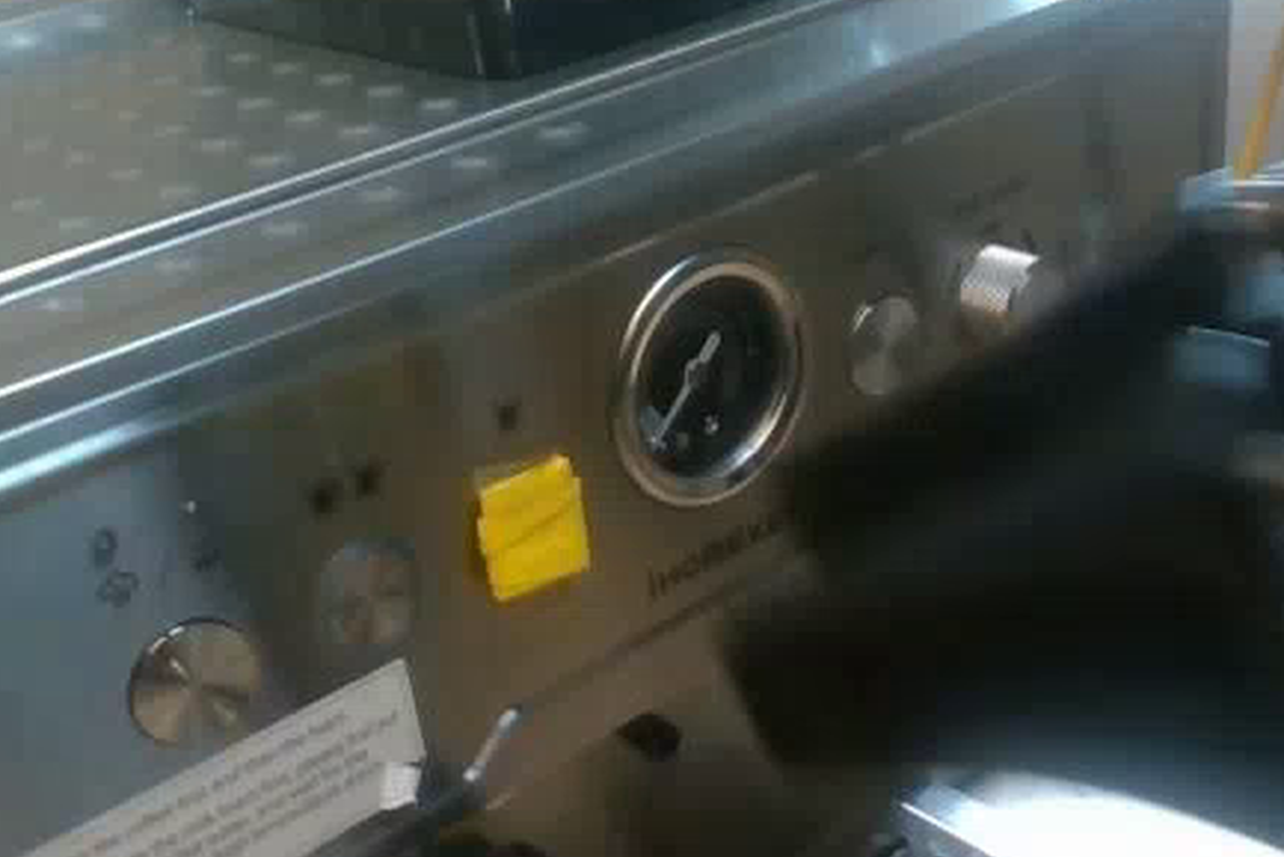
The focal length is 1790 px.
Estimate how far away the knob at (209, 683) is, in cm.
26.6
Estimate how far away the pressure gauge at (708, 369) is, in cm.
32.0
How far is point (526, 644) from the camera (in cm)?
29.8
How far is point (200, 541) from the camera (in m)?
0.252
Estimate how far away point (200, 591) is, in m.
0.254
